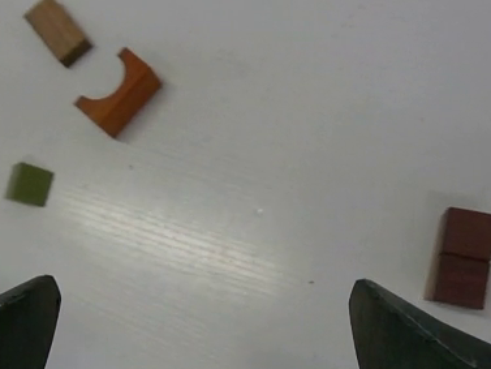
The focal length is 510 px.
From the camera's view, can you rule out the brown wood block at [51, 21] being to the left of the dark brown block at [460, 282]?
no
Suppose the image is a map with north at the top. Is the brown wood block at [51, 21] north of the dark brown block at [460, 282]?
yes
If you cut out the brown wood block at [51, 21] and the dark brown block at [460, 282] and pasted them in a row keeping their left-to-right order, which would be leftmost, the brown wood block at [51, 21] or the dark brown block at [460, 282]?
the brown wood block
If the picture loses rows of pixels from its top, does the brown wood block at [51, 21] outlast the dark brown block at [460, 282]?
no
